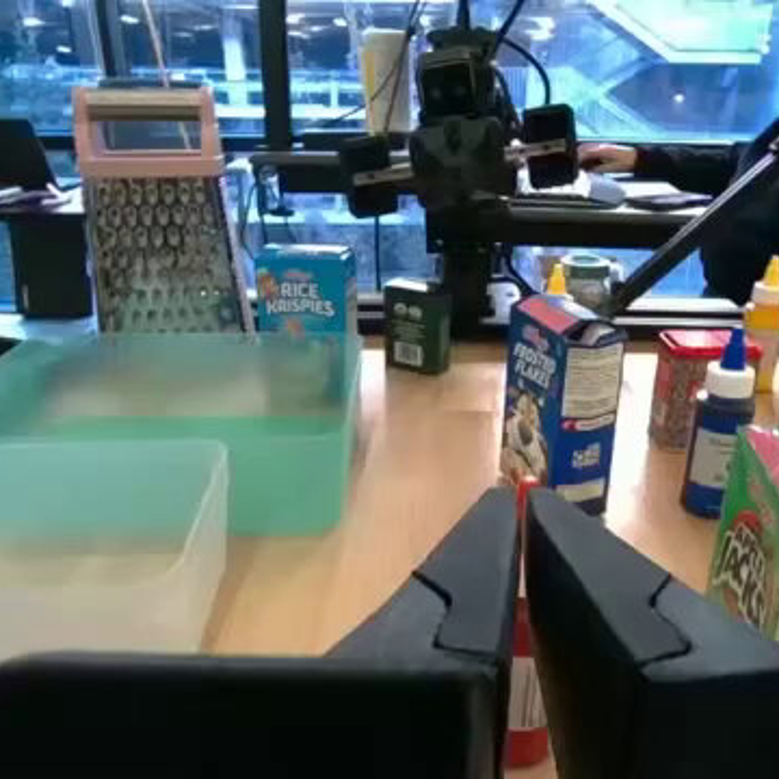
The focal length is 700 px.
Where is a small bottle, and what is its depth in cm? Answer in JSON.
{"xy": [725, 410], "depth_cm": 41.3}
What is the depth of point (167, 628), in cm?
28.2
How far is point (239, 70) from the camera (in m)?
3.203
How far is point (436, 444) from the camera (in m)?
0.525
